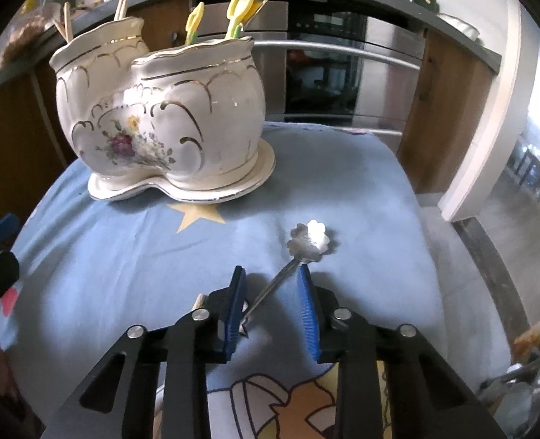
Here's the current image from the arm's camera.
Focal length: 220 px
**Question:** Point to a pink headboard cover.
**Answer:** pink headboard cover not found

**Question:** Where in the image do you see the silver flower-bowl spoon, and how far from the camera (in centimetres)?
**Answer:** (x=308, y=239), 14.1 centimetres

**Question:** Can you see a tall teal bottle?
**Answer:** no

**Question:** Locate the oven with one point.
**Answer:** (x=337, y=76)

